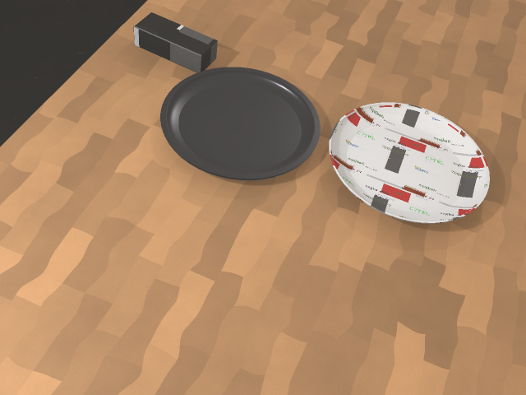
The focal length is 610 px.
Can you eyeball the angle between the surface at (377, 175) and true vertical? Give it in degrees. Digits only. 90
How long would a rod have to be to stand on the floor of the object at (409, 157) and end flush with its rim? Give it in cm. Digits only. 1
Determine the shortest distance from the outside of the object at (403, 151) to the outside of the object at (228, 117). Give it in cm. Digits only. 1
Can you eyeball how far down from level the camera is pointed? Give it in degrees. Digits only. 50
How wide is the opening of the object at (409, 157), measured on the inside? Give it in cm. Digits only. 13
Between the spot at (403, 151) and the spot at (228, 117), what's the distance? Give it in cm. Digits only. 15
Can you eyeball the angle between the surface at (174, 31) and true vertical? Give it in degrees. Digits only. 90
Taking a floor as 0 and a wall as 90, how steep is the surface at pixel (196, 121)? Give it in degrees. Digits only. 0
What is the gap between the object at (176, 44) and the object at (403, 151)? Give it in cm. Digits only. 13
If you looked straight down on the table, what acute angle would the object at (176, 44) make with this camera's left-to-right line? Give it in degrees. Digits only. 28
